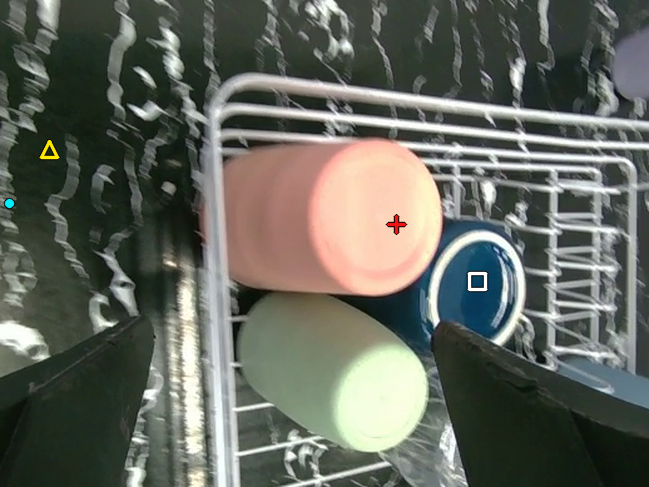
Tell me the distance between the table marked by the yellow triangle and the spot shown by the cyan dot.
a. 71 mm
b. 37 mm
b

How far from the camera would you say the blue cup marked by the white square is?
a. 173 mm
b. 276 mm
b

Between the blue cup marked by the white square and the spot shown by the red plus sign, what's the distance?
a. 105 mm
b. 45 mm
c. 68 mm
a

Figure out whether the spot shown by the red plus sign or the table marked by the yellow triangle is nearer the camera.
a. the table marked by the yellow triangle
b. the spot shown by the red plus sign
b

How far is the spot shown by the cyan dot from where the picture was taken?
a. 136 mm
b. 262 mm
b

